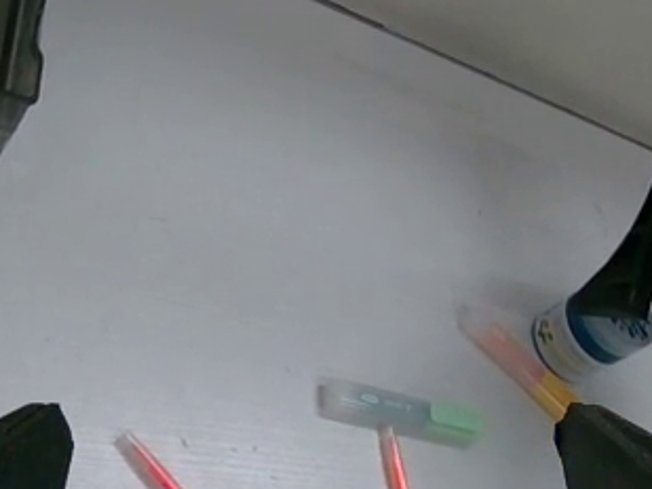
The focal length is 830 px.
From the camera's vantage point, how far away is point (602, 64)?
84.8cm

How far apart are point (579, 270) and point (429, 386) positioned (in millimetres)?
237

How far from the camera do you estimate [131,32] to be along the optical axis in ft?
1.988

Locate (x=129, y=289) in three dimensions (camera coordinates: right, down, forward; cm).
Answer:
(-11.6, 2.7, 49.3)

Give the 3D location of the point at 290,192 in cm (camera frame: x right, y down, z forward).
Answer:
(-2.5, -3.6, 60.2)

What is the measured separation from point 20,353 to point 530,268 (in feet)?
1.408

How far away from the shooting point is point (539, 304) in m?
0.681

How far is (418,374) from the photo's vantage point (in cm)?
57.3

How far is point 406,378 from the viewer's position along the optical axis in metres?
0.565

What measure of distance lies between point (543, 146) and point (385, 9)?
19.9cm

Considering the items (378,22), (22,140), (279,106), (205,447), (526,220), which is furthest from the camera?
(378,22)

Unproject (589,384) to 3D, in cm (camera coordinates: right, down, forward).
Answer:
(21.6, 11.5, 66.2)

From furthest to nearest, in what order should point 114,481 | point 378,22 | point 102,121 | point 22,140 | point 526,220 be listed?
point 378,22 → point 526,220 → point 102,121 → point 22,140 → point 114,481

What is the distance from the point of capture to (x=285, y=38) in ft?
2.267

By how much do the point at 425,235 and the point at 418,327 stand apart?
3.51 inches

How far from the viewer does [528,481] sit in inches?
22.55

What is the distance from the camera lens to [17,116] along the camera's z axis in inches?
17.97

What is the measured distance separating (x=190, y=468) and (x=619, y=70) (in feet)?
2.057

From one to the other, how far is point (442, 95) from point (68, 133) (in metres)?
0.361

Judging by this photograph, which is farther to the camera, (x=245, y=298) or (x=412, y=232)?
(x=412, y=232)

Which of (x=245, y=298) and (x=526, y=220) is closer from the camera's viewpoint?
(x=245, y=298)

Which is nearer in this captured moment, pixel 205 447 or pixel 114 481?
pixel 114 481

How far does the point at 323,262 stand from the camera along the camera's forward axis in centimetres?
58.4
